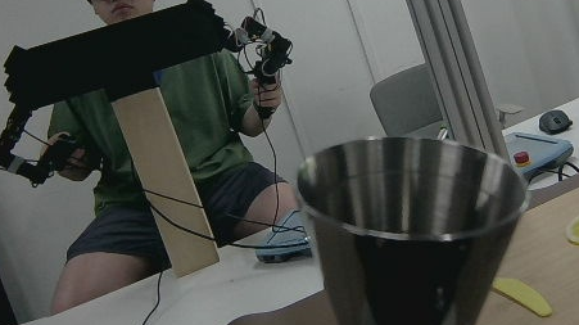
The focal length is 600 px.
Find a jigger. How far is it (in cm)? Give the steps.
Pixel: (410, 288)
Edge pixels: (319, 259), (501, 259)
Size in pixels = 501 - 319 = 182 px
Actual size ≈ 5.0 cm
Depth = focal length · actual size / size in pixels = 600 · 5.0 / 182 = 16.5 cm
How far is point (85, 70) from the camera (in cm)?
119.4
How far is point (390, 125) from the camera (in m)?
2.434
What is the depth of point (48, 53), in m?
1.172
